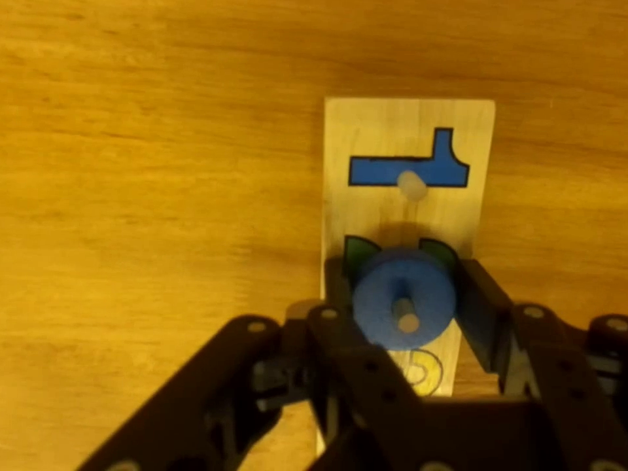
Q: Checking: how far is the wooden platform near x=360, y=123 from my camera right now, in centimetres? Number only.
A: 15.4
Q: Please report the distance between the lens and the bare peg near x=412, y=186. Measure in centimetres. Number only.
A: 15.8
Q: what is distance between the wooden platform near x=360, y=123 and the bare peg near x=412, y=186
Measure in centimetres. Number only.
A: 2.7
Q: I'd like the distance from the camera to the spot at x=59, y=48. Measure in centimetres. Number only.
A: 15.1
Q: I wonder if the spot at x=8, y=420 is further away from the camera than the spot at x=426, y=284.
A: yes
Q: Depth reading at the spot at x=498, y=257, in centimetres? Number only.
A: 18.1
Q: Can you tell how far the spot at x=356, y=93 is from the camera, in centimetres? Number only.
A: 15.8
